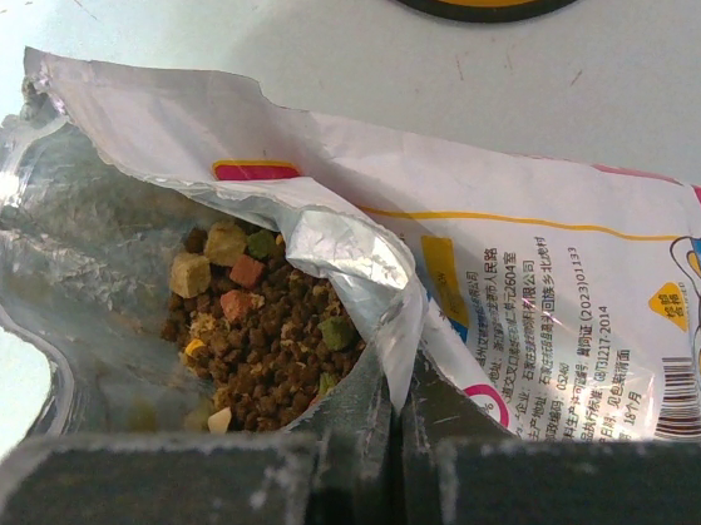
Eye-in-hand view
From the viewpoint of this photo, the surface at (618, 149) is 29.7 centimeters away.
The distance from the camera to the surface at (118, 40) exceeds that to the open bag at pixel (566, 262) by 18.3 centimeters.
Looking at the surface at (449, 431) and the surface at (349, 152), the camera sits closer to the surface at (449, 431).
As far as I can tell, the surface at (197, 8) is 32.7 centimeters from the camera.
Taking depth into account, the open bag at pixel (566, 262) and the surface at (301, 57) are 22.5 centimeters apart.
The surface at (301, 57) has a depth from the camera of 31.9 centimeters.
